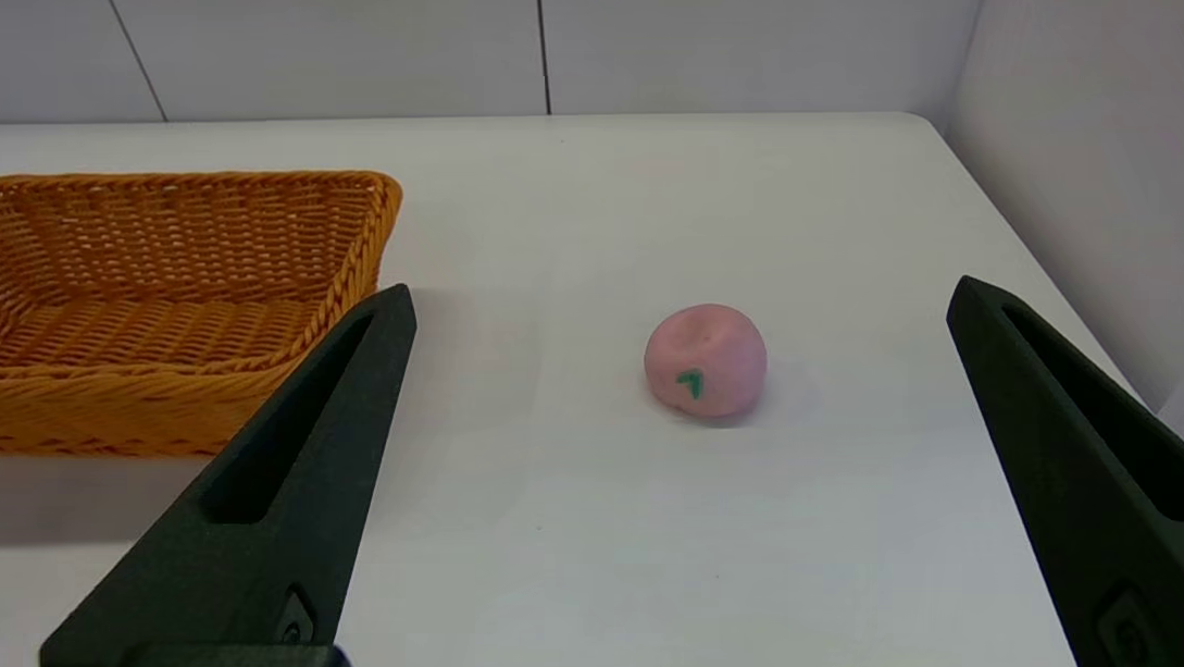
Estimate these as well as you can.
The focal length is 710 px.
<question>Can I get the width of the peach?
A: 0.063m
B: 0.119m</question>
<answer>A</answer>
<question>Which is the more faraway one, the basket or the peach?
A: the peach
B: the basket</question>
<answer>B</answer>
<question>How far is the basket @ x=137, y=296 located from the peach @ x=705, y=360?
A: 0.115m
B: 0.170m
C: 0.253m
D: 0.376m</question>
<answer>D</answer>
